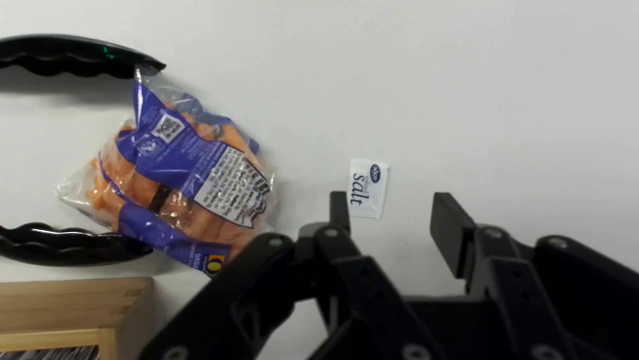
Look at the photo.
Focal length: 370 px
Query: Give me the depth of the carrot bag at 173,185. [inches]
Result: 7.3 in
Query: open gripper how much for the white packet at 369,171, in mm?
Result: 25 mm
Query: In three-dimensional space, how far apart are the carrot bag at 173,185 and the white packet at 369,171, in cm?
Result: 12.0 cm
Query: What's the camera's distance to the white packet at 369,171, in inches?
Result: 9.4 in
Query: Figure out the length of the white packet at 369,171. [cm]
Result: 3.8 cm
